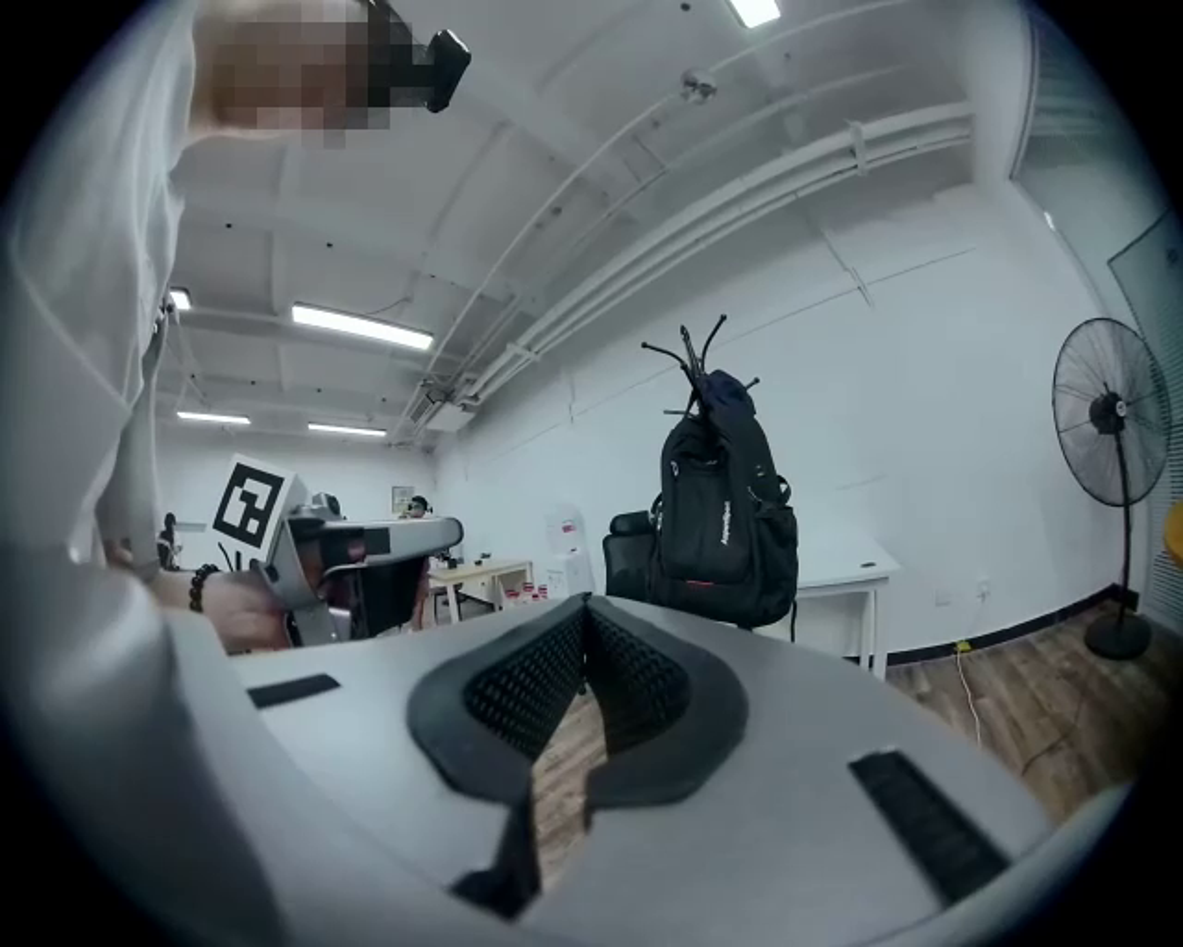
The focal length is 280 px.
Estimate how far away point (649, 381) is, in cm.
212.6
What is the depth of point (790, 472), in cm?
143.3
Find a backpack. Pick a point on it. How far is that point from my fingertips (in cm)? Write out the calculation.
Where the fingertips would meet: at (575, 598), depth: about 10.7 cm
Backpack: at (725, 550), depth: about 53.3 cm
Ahead = object depth - fingertip depth = 53.3 - 10.7 = 42.6 cm
Right of the fingertips: about 28.2 cm
Down from the fingertips: about 11.9 cm
Straight-line distance = sqrt(ahead^2 + right^2 + down^2) = sqrt(42.6^2 + 28.2^2 + 11.9^2) = 52.5 cm
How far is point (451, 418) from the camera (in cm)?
386.9
